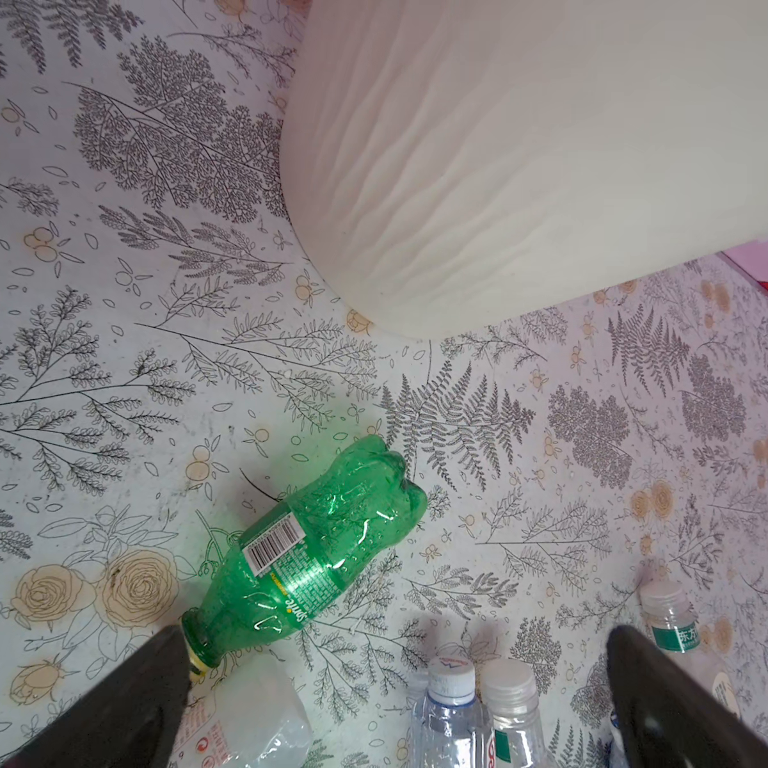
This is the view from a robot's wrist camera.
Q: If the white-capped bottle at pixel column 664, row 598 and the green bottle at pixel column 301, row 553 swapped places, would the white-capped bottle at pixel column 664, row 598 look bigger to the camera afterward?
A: Yes
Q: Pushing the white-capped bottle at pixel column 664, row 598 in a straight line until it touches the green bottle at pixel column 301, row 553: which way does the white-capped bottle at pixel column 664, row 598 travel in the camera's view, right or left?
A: Left
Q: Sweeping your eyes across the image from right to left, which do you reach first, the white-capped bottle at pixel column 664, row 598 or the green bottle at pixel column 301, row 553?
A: The white-capped bottle
